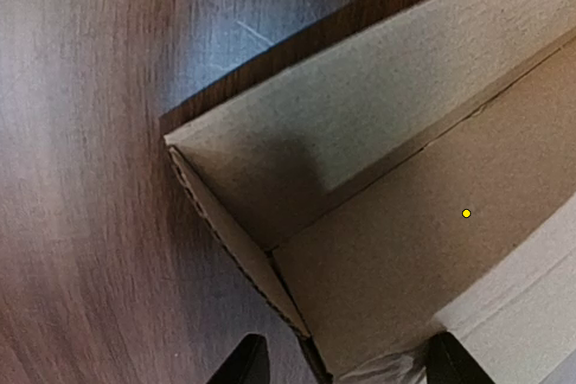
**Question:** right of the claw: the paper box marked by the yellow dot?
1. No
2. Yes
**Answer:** 2

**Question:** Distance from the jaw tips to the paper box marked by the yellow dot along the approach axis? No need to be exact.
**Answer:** 17 mm

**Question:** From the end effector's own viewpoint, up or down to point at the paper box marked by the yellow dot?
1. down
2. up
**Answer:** 2

